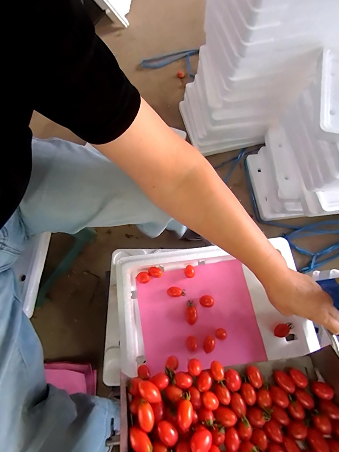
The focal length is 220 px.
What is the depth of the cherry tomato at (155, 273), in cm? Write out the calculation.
Opposite edges: (148, 272), (163, 272)
Real size ≈ 3.1 cm
Size in the image = 163 − 148 = 15 px
Depth = focal length × real size / size in the image = 220 × 3.1 / 15 = 45.5 cm
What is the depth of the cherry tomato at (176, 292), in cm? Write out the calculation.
Opposite edges: (166, 292), (185, 292)
Real size ≈ 3.8 cm
Size in the image = 185 − 166 = 19 px
Depth = focal length × real size / size in the image = 220 × 3.8 / 19 = 44.0 cm
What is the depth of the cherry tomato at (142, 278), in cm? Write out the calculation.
Opposite edges: (135, 277), (150, 277)
Real size ≈ 3.1 cm
Size in the image = 150 − 135 = 15 px
Depth = focal length × real size / size in the image = 220 × 3.1 / 15 = 45.5 cm
